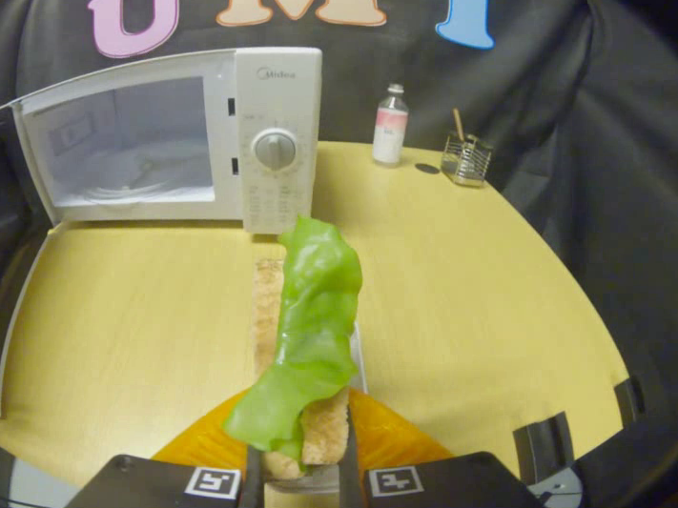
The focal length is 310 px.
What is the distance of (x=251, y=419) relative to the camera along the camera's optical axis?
0.083 m

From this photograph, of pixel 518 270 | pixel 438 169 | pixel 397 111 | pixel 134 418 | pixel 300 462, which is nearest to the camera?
pixel 300 462

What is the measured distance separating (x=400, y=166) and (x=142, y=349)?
1.885 ft

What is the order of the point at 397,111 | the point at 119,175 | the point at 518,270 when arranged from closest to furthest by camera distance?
the point at 119,175 → the point at 518,270 → the point at 397,111

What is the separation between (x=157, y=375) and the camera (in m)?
0.208

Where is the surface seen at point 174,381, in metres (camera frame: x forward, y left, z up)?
(0.208, 0.136, -0.123)

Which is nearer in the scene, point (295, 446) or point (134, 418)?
point (295, 446)

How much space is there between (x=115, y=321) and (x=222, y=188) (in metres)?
0.215

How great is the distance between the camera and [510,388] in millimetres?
238

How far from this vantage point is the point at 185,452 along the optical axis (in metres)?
0.069

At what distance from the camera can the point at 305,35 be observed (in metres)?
0.479

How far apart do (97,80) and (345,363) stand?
385mm

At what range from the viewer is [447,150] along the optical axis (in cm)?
58.5

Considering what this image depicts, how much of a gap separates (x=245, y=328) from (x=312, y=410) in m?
0.188

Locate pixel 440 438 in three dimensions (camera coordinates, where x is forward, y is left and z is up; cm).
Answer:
(19.8, -9.0, -17.0)

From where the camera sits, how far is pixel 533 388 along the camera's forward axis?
23.7 centimetres

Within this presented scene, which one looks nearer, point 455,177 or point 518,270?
point 518,270

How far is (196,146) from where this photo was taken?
12.16 inches

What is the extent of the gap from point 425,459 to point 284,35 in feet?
2.388

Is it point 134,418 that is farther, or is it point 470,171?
point 470,171

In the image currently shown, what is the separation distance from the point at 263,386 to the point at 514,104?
2.873ft

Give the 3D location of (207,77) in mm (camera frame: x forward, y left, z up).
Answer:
(241, 127, 208)

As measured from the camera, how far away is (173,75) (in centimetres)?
22.8
